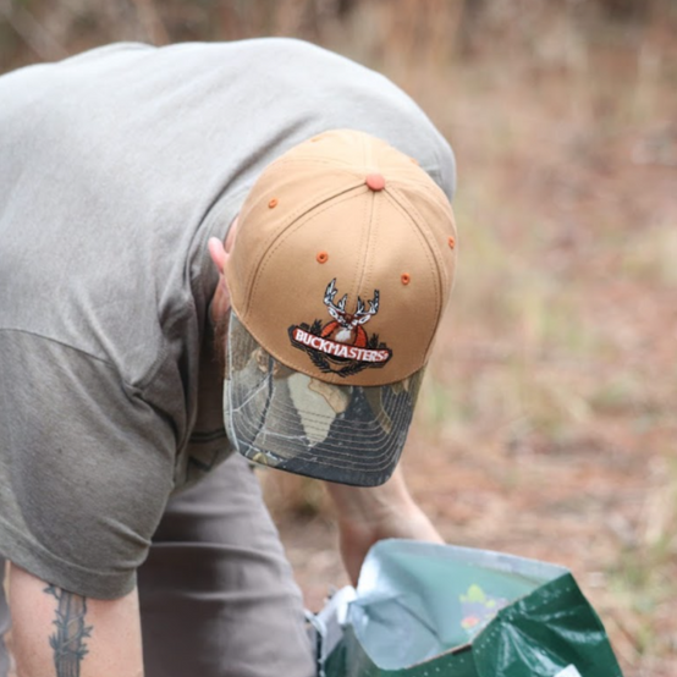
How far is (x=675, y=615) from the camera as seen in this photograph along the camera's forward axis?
20.8 ft

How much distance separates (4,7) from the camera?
777cm

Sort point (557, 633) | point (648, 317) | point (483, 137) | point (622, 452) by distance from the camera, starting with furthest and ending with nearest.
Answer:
point (483, 137) → point (648, 317) → point (622, 452) → point (557, 633)

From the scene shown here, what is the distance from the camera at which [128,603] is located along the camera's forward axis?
12.0 feet

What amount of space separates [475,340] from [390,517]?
5217 mm

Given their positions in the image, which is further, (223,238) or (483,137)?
(483,137)

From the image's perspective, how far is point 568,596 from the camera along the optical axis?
13.5 feet

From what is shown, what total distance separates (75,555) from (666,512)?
3852 mm

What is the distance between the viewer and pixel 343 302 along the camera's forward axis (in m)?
3.10

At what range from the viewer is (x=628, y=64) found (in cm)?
1708

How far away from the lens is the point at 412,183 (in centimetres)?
323

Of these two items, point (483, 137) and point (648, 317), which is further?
point (483, 137)

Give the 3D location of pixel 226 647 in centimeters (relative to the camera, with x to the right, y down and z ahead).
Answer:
(-20, 56, 461)

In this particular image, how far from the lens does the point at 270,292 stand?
3.17m

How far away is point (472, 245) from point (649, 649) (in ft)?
15.4

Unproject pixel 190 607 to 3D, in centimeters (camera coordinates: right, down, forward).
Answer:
(-28, 50, 473)

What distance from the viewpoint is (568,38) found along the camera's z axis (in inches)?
639

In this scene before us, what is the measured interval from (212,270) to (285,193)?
269 mm

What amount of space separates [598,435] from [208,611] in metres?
3.99

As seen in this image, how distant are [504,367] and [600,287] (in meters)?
1.92

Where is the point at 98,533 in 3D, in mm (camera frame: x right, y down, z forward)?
(-322, 261, 3400)

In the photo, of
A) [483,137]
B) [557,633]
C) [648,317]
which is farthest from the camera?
[483,137]

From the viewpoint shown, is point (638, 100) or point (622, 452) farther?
point (638, 100)
